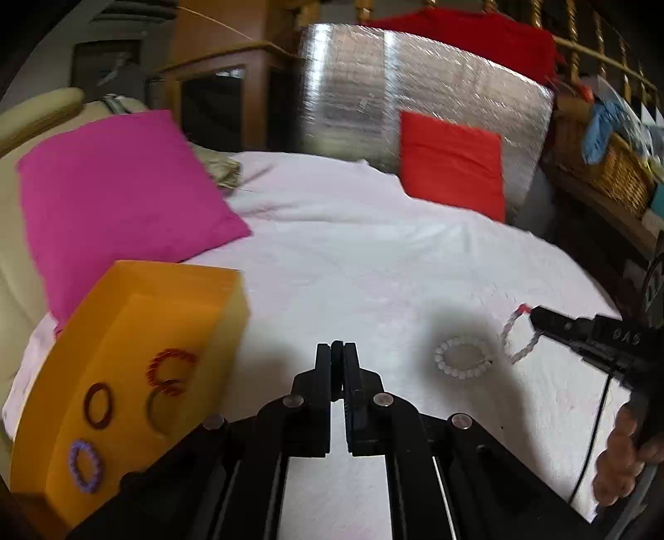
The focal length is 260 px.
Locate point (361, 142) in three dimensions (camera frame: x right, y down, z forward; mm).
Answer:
(114, -543, 857)

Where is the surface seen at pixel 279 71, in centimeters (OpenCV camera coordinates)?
(-17.9, -74.0, 63.7)

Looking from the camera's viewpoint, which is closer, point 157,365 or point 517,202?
point 157,365

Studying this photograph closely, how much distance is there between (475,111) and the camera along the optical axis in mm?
667

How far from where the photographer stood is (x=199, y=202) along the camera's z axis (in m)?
0.36

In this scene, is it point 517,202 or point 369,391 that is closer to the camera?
point 369,391

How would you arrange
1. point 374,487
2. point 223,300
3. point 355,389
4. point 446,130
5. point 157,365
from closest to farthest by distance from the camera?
point 355,389 < point 374,487 < point 157,365 < point 223,300 < point 446,130

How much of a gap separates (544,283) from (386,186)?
41.7 centimetres

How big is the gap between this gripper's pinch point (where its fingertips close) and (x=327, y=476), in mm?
115

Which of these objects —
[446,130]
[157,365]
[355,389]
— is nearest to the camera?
[355,389]

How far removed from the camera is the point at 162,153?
32.0 cm

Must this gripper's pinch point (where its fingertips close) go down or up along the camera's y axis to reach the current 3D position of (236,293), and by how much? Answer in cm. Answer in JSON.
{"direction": "up", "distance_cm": 2.7}

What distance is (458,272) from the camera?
14.89 inches

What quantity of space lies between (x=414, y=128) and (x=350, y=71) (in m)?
0.32

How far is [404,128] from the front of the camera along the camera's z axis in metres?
0.75

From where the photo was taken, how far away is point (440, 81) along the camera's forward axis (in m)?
0.63

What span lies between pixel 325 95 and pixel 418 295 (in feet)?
2.76

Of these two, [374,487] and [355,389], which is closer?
[355,389]

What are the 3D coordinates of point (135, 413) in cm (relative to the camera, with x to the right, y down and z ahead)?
(-18.4, 12.1, 16.4)

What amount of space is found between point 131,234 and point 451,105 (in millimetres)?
1012

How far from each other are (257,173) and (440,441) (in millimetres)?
565

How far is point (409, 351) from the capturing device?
10.26 inches

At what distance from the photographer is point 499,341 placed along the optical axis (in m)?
0.27

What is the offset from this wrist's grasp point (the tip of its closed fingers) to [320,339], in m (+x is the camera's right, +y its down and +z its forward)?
(-0.011, 0.021, 0.132)

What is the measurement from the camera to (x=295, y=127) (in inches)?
33.53

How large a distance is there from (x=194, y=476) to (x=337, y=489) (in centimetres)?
15.5

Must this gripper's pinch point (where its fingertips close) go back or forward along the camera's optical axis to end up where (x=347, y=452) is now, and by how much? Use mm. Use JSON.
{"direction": "forward", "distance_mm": 42}
